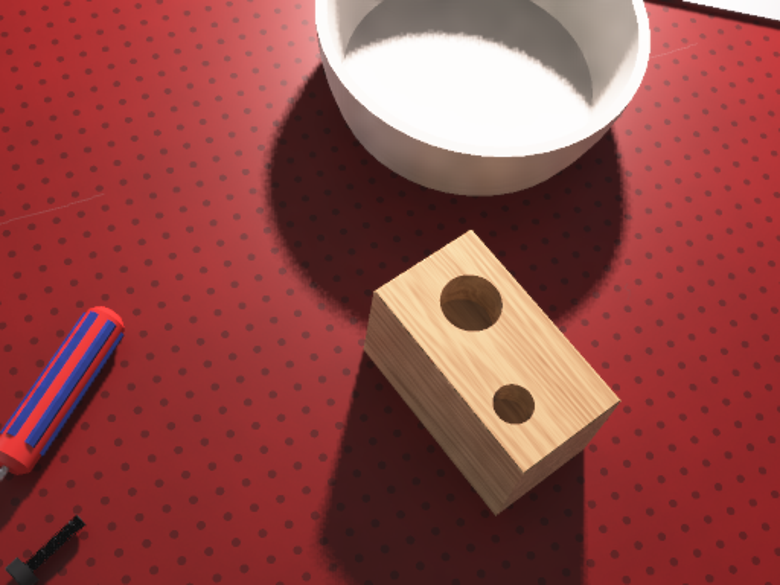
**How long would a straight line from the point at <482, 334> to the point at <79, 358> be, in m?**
0.156 m

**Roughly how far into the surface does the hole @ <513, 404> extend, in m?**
0.015 m

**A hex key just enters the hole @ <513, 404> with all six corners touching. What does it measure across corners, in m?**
0.015 m

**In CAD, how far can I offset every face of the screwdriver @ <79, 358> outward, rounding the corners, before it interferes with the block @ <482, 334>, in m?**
0.097 m

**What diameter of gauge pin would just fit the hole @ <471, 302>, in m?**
0.024 m

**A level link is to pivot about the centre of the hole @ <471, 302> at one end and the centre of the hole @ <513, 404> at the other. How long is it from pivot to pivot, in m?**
0.042 m

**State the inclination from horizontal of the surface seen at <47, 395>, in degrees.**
7 deg

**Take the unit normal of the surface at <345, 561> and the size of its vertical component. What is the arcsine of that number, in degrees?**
90 deg

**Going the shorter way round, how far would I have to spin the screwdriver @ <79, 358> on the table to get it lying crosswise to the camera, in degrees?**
64 deg

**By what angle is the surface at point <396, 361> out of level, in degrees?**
90 deg

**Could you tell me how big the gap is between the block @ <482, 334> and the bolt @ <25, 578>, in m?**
0.129 m

